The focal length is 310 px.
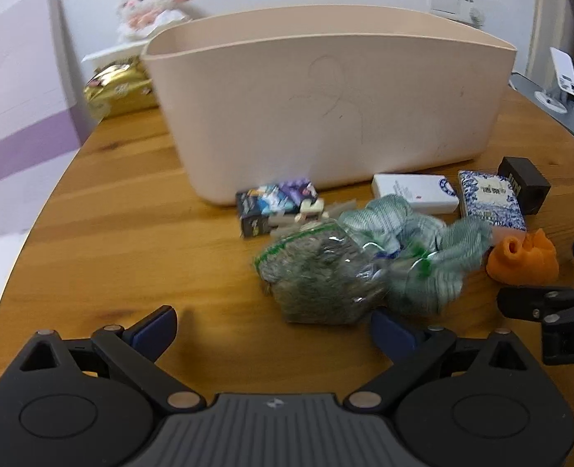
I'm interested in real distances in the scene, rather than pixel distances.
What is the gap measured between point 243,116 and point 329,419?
14.8 cm

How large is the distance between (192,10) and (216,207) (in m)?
0.490

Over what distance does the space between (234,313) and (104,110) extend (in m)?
0.385

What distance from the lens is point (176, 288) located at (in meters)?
0.175

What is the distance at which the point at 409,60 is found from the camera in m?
0.147

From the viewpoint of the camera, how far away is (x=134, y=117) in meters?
0.366

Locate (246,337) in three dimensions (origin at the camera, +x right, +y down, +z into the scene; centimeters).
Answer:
(-2.0, 5.3, 15.1)

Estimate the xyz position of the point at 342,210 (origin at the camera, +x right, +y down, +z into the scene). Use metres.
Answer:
(0.034, -0.014, 0.190)

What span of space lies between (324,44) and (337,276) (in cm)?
11.3

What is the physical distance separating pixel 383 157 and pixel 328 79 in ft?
0.249

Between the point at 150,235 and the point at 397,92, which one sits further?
the point at 150,235

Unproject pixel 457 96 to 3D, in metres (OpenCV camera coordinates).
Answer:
(0.118, -0.094, 0.175)

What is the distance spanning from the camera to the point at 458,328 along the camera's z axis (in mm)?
144

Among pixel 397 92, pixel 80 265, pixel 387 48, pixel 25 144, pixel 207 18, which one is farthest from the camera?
pixel 25 144

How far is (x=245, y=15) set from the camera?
10.34 inches

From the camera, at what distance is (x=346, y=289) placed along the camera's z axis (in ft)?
0.449

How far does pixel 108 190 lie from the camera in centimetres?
25.1

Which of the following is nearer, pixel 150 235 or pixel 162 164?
pixel 150 235

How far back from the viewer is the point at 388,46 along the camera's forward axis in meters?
0.138

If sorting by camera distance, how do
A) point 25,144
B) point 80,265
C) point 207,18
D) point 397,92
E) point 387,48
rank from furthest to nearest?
point 25,144 > point 207,18 > point 80,265 > point 397,92 > point 387,48

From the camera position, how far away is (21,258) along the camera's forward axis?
199 mm

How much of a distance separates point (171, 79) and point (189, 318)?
0.422 ft

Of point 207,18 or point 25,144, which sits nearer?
point 207,18
